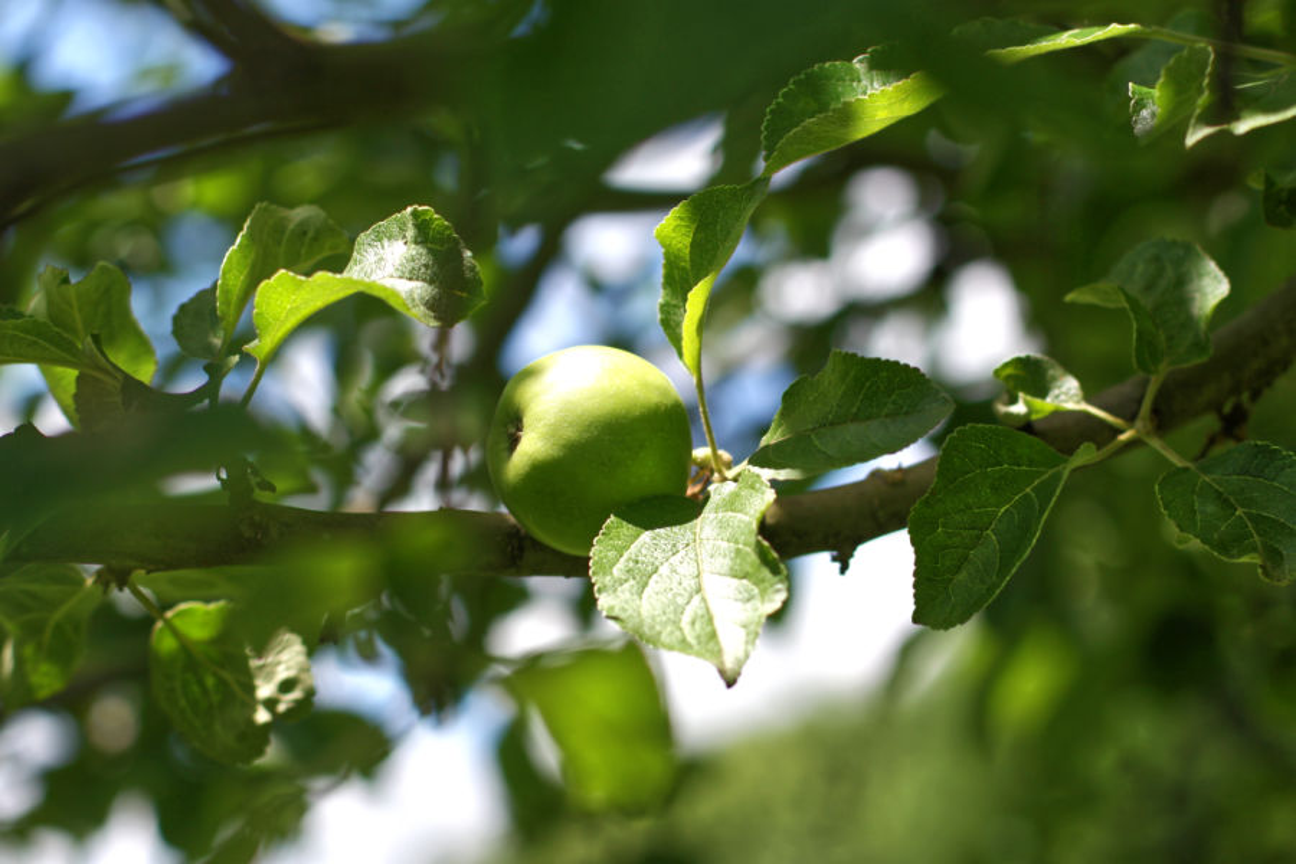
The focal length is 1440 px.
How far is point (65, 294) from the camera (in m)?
0.396
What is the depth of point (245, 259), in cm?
36.7
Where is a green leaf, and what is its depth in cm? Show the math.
Position in the image: (693, 572)
Edge pixels: (591, 572), (786, 573)
Apparent span = sqrt((786 - 591)^2 + (573 - 572)^2) = 195 px
Real span ≈ 4.4 cm
Depth = focal length * real span / apparent span = 1440 * 4.4 / 195 = 32.5 cm
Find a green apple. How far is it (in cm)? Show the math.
Position in the image: (586, 442)
Edge pixels: (501, 498), (673, 385)
Apparent span = sqrt((673 - 501)^2 + (498 - 385)^2) = 206 px
Real span ≈ 5.3 cm
Depth = focal length * real span / apparent span = 1440 * 5.3 / 206 = 37.0 cm
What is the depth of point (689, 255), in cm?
35.6
